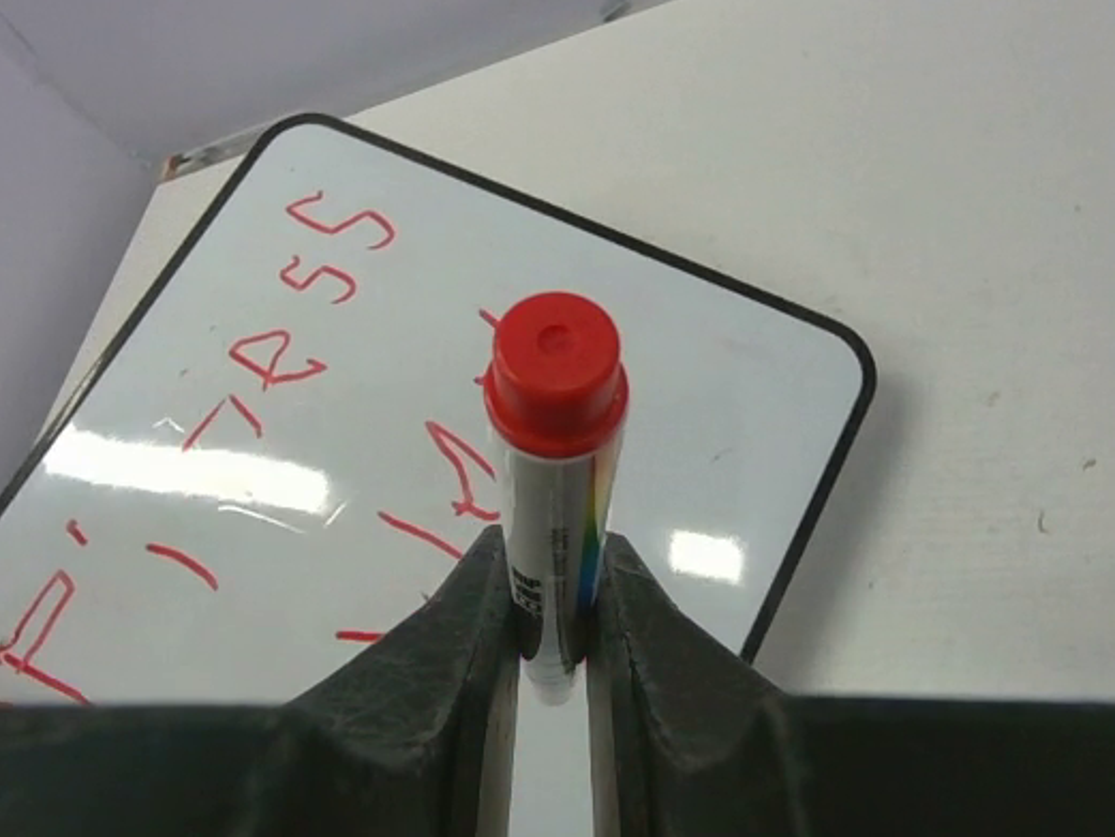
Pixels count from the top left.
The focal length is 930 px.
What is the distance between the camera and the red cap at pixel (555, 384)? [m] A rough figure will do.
I'd estimate 0.06 meters.
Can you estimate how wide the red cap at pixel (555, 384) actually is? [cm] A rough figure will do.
That'd be about 1 centimeter.
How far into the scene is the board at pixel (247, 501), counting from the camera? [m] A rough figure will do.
I'd say 0.37 meters.
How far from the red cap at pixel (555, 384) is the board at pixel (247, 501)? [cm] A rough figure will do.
I'd say 33 centimeters.
